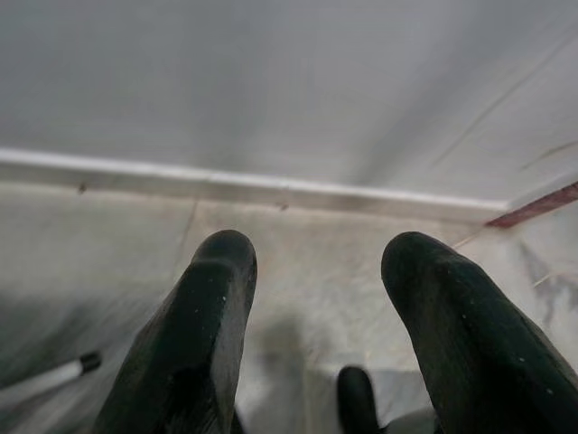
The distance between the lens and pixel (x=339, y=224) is 785 mm.
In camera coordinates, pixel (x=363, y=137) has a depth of 561 mm.
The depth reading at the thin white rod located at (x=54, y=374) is 550 mm.
